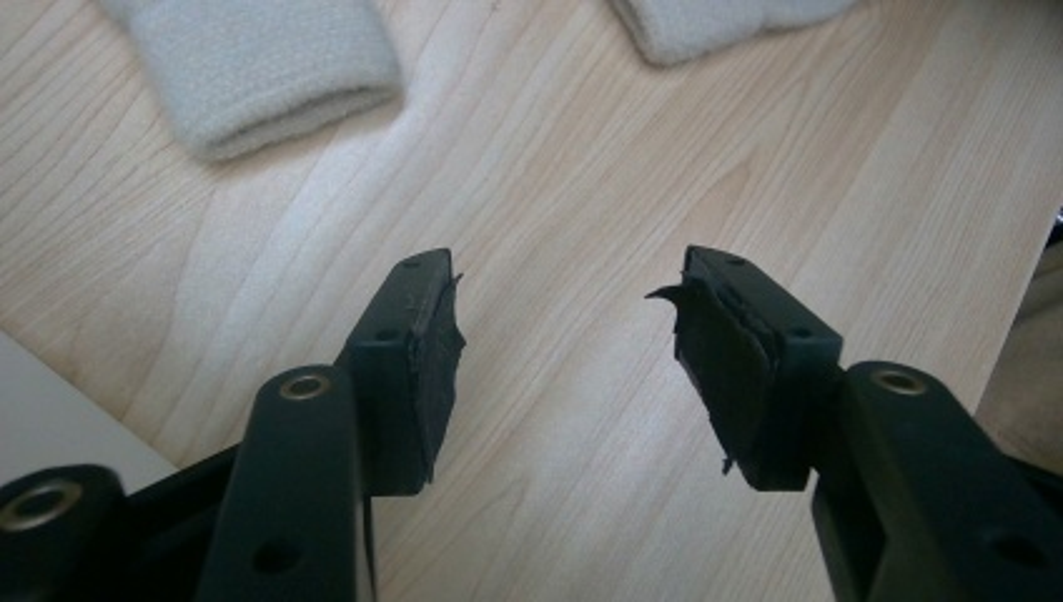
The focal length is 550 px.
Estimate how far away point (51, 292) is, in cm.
16.2
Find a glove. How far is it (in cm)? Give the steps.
Pixel: (264, 68)
Opposite edges: (154, 80), (399, 80)
Apparent span = 399 − 154 = 245 px
Actual span ≈ 7.4 cm
Depth = focal length × actual span / apparent span = 550 × 7.4 / 245 = 16.6 cm
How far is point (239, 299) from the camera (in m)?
0.17
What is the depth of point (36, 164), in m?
0.17
